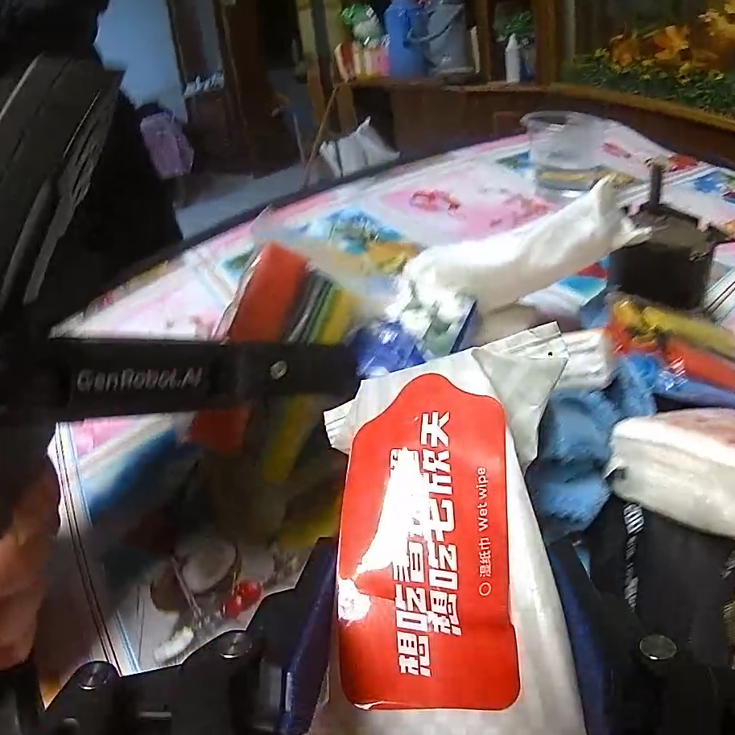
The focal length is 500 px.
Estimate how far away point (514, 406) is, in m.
0.124
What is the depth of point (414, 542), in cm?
10.2
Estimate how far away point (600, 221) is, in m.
0.178
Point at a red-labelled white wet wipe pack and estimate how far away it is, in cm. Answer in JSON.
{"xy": [450, 716], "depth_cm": 8.5}
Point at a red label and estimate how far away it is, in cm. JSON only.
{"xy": [423, 578], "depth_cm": 9.9}
